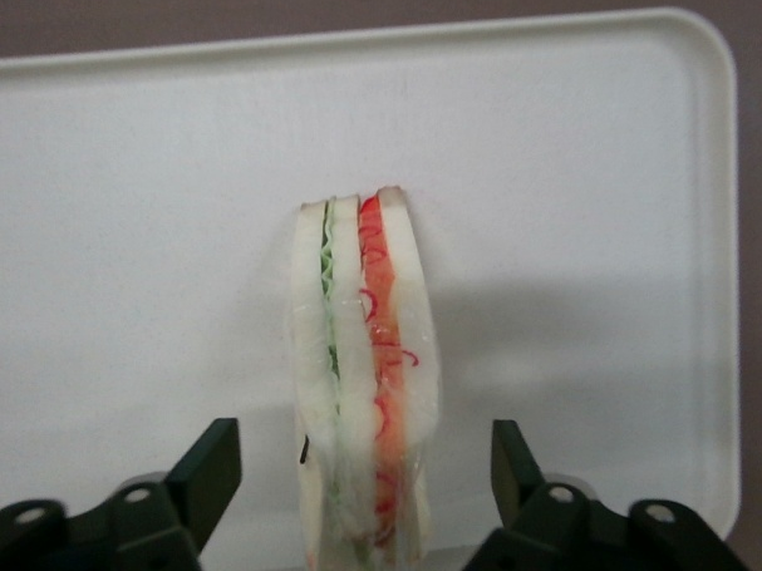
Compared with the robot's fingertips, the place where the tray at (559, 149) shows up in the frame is higher.
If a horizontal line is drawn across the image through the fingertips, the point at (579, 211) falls above it.
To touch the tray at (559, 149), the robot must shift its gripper 8.2 centimeters right, 9.9 centimeters up and 7.3 centimeters forward.
